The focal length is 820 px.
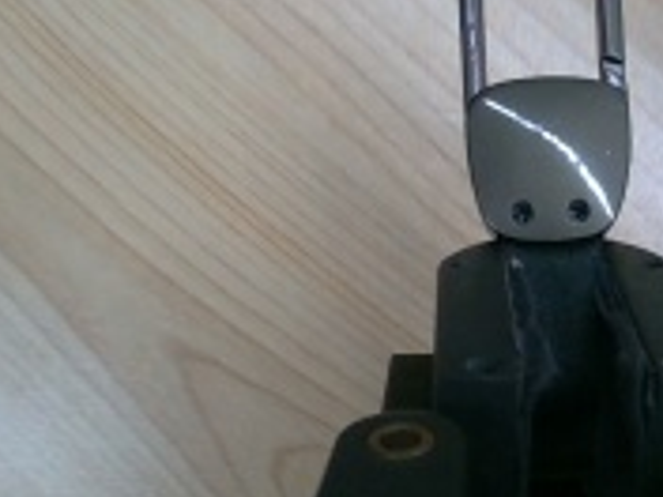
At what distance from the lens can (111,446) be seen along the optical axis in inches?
6.86

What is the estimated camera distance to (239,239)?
175 millimetres

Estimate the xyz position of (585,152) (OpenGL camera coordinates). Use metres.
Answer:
(0.034, 0.013, -0.105)

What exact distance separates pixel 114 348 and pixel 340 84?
71 mm

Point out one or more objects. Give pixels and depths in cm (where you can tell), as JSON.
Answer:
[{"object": "desk", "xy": [62, 190], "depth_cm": 18.3}, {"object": "dark metal key-ring clip", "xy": [544, 96]}]

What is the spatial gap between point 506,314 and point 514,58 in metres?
0.096

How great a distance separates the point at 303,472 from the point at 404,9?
9.8 centimetres

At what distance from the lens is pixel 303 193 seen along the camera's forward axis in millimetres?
174

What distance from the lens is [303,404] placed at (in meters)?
0.168

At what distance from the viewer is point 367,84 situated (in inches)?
6.86

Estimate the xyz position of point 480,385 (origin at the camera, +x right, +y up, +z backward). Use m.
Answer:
(0.014, -0.013, -0.077)

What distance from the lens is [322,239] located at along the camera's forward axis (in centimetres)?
17.2

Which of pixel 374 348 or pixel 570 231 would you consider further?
pixel 374 348

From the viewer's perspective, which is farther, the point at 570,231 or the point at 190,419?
the point at 190,419

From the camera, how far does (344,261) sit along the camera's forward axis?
6.71 inches

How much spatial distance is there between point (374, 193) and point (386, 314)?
2.5 cm

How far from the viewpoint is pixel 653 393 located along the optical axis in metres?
0.075
